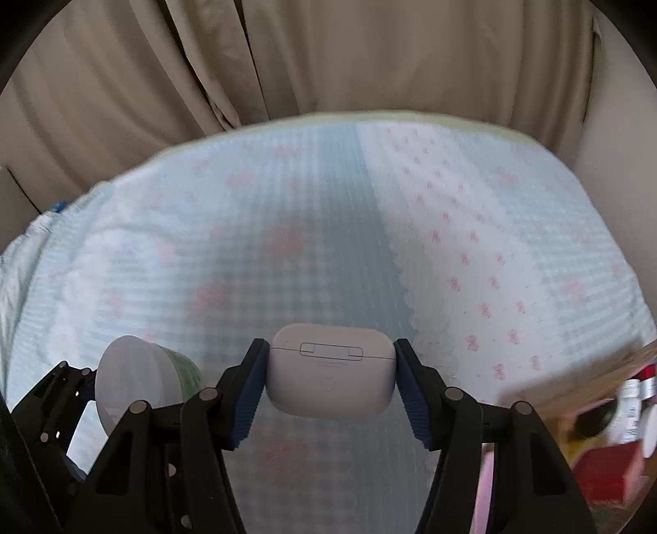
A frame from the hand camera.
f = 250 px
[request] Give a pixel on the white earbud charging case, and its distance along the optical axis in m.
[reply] (331, 371), 0.098 m
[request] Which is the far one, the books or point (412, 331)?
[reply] books not found
